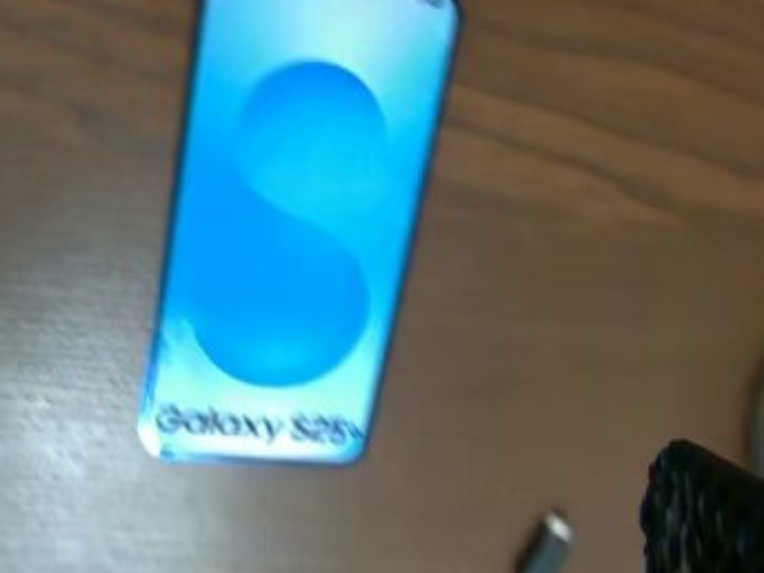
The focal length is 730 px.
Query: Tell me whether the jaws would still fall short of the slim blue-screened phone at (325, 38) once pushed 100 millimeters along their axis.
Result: yes
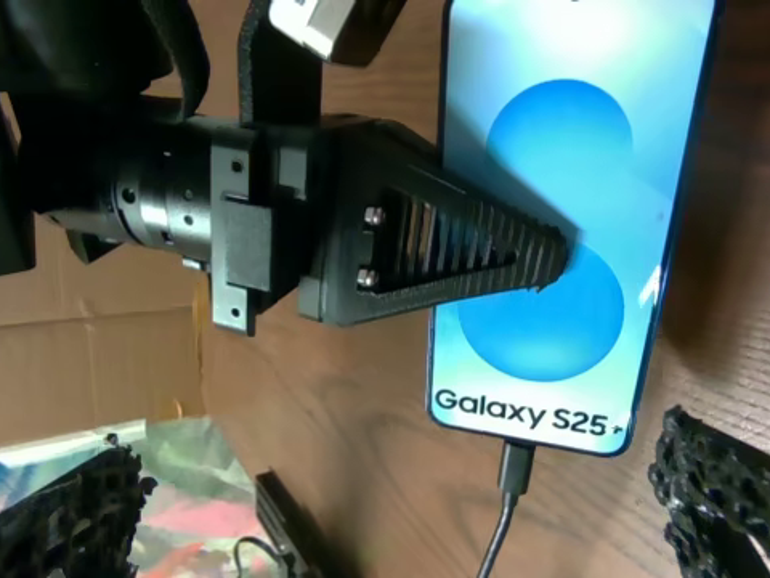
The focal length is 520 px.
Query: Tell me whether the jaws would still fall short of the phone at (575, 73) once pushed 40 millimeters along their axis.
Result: yes
